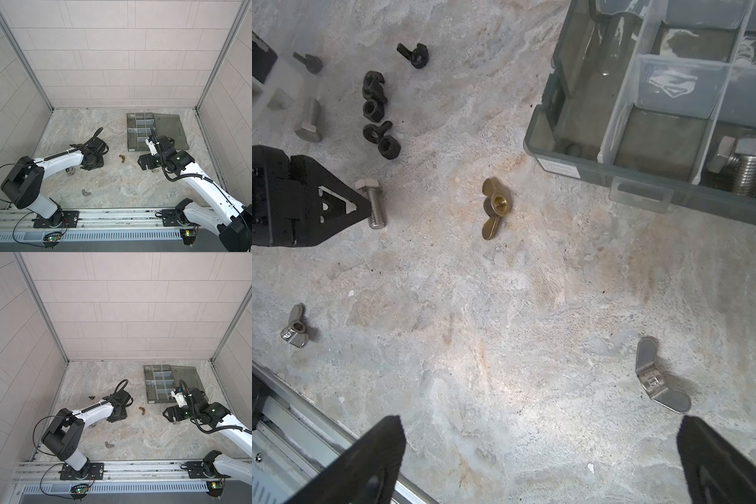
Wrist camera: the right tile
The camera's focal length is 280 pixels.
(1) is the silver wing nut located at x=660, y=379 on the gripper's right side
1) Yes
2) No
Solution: 1)
